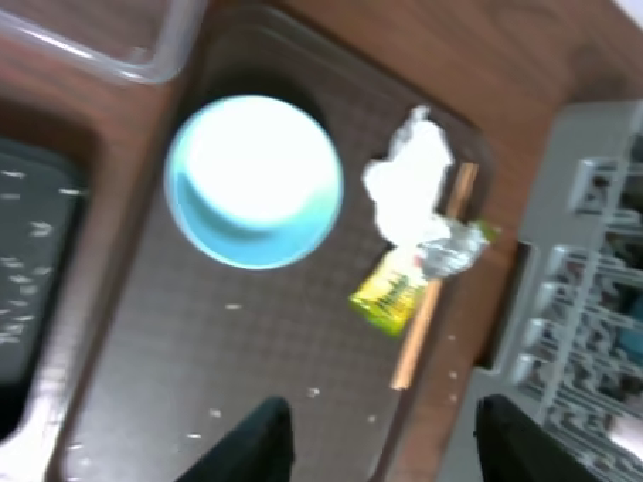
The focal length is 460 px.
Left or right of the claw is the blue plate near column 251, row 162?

Easy: left.

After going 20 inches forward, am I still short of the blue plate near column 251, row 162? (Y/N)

N

